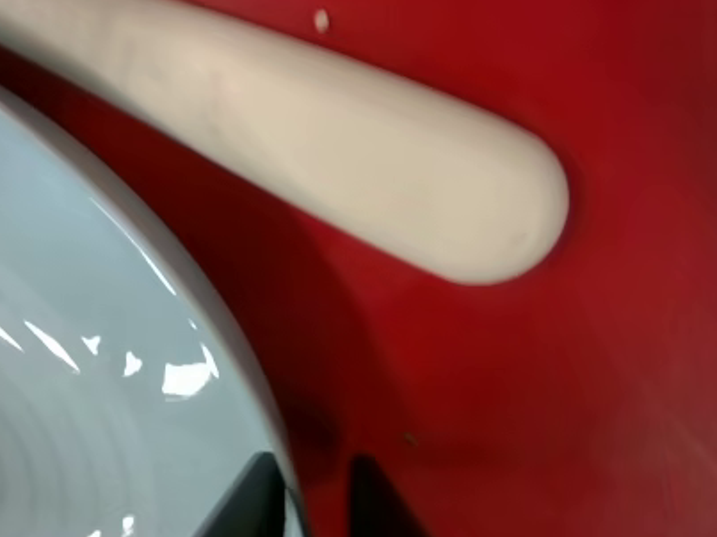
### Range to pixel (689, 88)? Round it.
0.08 m

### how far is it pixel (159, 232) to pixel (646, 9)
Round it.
0.07 m

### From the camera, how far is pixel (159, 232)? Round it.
0.09 m

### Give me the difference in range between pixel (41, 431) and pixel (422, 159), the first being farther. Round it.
0.03 m

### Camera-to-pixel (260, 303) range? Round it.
0.10 m

